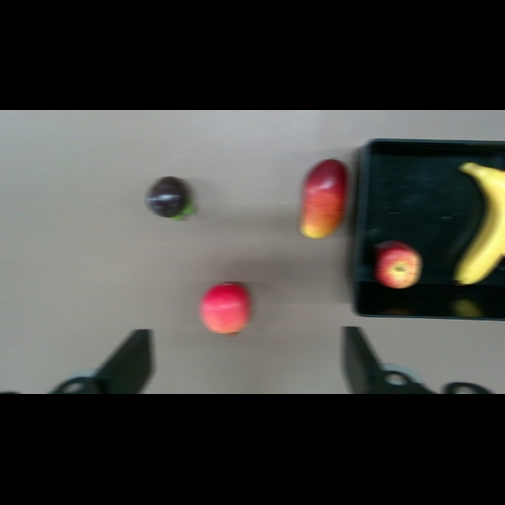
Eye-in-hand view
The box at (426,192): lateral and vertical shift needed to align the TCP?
right by 0.254 metres / up by 0.065 metres
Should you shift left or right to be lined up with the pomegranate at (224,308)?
left
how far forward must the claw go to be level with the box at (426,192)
about 0.346 metres
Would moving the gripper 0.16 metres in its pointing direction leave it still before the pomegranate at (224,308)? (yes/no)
yes
